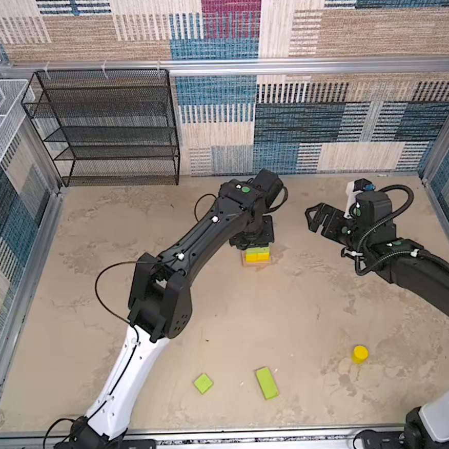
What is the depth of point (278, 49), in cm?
94.9
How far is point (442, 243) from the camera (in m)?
1.080
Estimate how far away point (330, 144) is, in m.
1.189
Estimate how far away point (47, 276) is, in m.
1.044
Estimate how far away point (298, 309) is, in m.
0.951
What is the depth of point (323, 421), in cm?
79.5
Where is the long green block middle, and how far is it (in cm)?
(267, 382), 83.5 cm
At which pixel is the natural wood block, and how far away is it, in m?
(245, 263), 1.023 m
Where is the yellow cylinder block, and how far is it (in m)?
(361, 353), 0.859 m
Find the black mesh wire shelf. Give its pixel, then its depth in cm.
(104, 126), 112.0 cm
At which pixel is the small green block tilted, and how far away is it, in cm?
(203, 382), 83.4 cm
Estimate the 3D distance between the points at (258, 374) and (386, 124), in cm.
78.4
